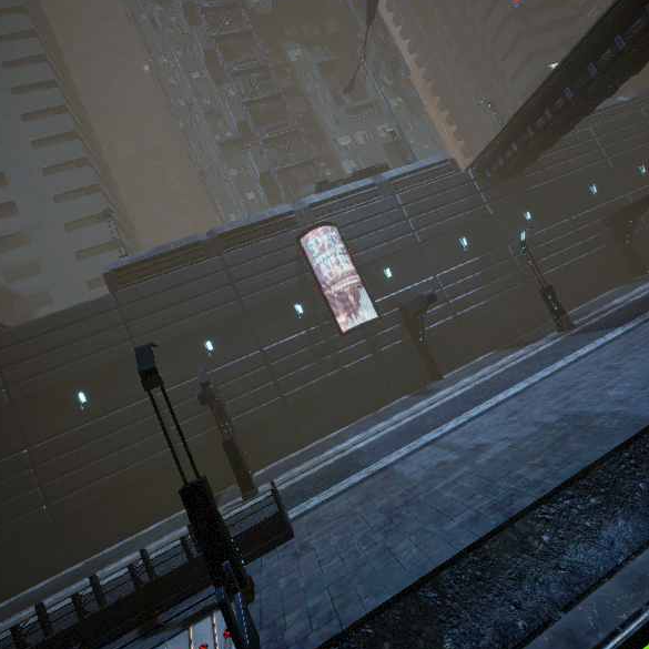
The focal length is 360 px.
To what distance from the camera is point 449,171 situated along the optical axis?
25.3 meters

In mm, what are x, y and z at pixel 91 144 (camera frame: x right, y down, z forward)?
(-27022, -20825, 41888)

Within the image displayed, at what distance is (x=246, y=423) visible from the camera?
1916 centimetres

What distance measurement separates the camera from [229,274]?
20784 mm

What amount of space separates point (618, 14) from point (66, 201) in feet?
138

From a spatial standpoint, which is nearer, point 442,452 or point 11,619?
point 442,452

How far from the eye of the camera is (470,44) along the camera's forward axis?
51300mm

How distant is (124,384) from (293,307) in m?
9.82

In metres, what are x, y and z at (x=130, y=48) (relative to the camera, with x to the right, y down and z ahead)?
(-41.61, -59.21, 77.46)

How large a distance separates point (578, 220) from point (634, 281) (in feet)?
18.5

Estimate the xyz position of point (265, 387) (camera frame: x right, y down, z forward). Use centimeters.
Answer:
(-324, 352, 1967)

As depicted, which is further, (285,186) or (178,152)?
(178,152)

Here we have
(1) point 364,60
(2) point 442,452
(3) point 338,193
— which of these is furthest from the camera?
(1) point 364,60

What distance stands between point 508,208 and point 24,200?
41451 mm

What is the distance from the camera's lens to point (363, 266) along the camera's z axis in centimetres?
2232

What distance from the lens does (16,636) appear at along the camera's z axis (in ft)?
24.8

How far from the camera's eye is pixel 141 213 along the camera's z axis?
2637 inches

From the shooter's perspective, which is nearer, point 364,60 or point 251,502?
point 251,502

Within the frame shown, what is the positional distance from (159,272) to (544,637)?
21233 millimetres

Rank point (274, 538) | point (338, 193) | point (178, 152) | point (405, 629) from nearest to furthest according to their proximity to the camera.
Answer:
point (405, 629), point (274, 538), point (338, 193), point (178, 152)

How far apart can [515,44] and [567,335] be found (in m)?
48.7

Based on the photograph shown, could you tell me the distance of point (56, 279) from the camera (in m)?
32.4

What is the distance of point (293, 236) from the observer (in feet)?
71.2
